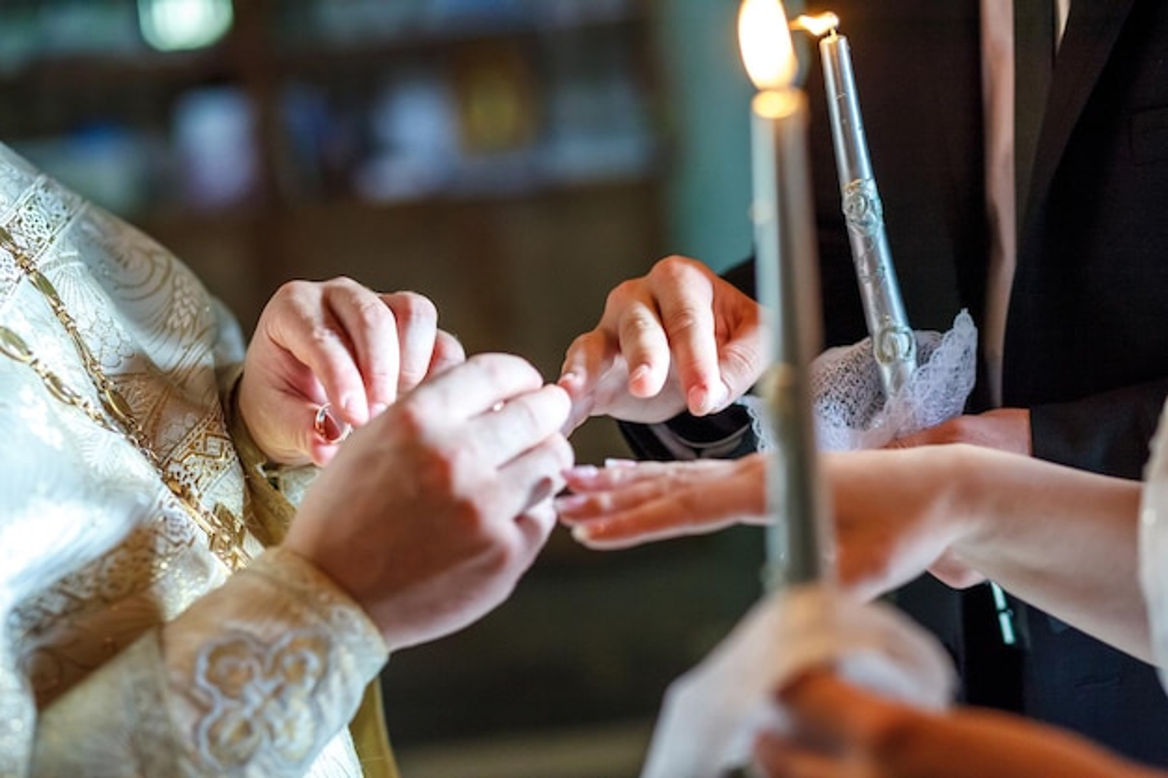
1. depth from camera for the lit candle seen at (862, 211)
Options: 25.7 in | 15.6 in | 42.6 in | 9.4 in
42.6 in
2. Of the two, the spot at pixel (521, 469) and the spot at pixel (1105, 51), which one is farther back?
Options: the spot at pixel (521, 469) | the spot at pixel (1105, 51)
the spot at pixel (1105, 51)
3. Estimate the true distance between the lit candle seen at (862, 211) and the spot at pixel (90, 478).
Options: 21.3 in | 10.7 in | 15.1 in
15.1 in
